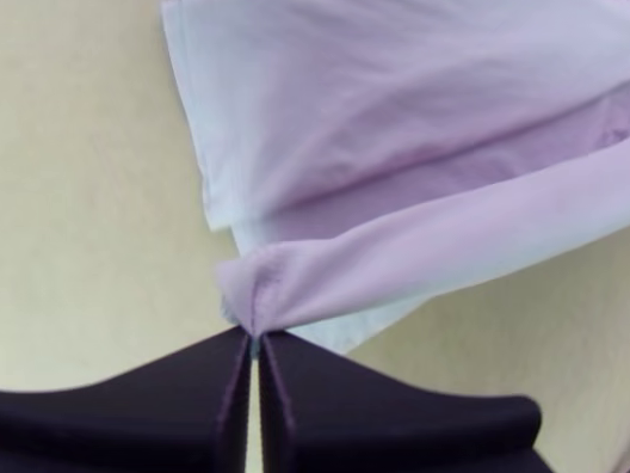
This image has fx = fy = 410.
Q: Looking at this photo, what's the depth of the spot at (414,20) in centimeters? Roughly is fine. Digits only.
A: 25
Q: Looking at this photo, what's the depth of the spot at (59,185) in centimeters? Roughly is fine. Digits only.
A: 19
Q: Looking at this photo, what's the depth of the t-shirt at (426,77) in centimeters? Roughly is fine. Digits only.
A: 25
